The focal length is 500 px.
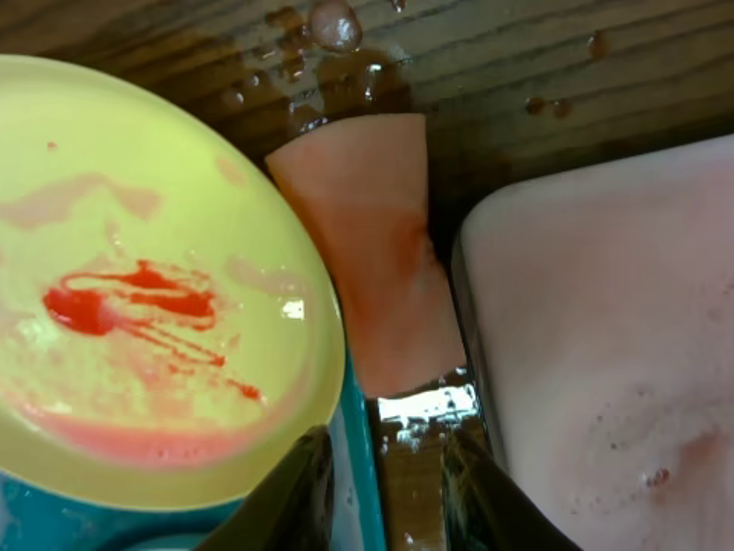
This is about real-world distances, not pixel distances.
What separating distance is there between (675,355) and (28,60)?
248 millimetres

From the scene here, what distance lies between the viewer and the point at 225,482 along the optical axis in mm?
222

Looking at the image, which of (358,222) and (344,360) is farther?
(344,360)

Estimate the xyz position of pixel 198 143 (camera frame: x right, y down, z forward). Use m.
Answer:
(-0.053, -0.042, 0.158)

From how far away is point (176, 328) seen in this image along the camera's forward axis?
20.0cm

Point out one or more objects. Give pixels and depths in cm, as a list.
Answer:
- yellow plate (100, 276): 19.2 cm
- sponge (367, 245): 16.5 cm
- pink tray (665, 306): 18.8 cm

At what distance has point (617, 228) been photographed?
0.180m

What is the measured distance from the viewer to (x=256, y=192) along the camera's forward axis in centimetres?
16.2

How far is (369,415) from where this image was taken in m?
0.225

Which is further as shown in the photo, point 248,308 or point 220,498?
point 220,498

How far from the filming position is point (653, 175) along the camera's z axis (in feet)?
0.567

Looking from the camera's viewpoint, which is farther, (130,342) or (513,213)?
(130,342)

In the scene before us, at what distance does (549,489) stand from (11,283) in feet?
0.792

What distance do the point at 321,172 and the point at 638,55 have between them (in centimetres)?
11.7

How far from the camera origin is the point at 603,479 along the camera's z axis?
0.217m

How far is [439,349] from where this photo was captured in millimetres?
179

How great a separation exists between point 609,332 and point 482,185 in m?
0.078

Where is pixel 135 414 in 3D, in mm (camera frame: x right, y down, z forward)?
(-101, 61, 221)
